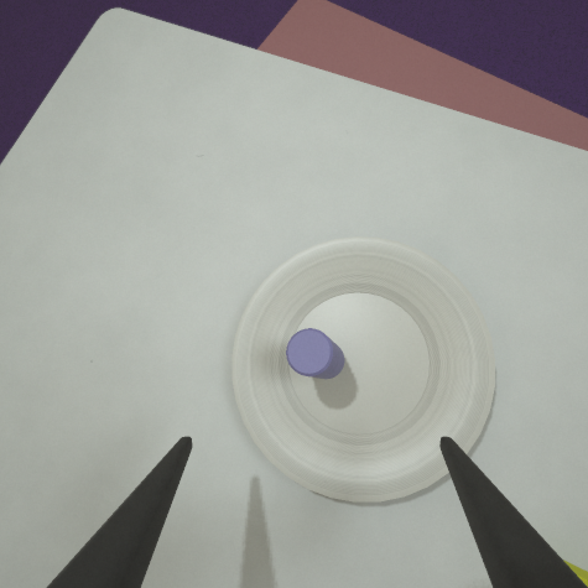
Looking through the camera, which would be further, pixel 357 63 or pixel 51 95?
pixel 51 95

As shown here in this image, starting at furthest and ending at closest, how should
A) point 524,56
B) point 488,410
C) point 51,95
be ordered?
point 524,56, point 51,95, point 488,410

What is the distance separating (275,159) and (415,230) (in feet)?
0.37

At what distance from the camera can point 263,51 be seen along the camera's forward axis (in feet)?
1.01

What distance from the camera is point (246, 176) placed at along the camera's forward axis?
28.2 cm

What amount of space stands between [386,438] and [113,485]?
17.5 centimetres

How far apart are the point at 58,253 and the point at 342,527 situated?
0.28 m

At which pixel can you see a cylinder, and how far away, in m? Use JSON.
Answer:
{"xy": [315, 354], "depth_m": 0.180}

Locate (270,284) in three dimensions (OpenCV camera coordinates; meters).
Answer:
(-0.014, -0.006, 0.242)

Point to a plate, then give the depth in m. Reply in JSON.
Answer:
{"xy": [384, 376], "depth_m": 0.224}

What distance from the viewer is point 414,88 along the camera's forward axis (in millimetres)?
271

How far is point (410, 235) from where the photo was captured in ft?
0.80

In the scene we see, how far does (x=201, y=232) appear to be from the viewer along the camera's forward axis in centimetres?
28.0

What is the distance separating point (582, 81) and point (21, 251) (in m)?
1.55

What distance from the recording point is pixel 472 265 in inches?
9.12

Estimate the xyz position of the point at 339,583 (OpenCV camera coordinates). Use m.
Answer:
(0.025, 0.157, 0.208)

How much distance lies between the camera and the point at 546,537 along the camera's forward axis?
0.19 metres

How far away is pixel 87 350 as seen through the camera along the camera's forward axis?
0.28 m

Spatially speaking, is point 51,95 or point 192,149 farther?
point 51,95
